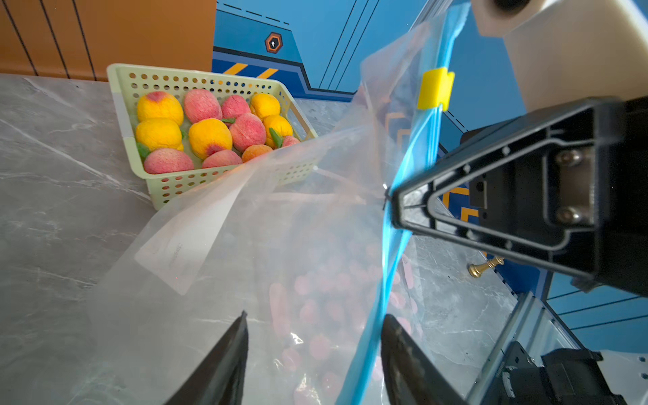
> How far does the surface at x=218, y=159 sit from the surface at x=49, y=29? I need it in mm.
approximately 325 mm
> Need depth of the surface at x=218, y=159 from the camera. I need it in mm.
approximately 344 mm
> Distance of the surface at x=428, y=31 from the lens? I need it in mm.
approximately 97 mm
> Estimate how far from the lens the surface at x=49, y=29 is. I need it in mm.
approximately 350 mm
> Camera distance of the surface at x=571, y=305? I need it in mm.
approximately 557 mm
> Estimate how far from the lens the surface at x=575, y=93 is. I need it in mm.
approximately 105 mm
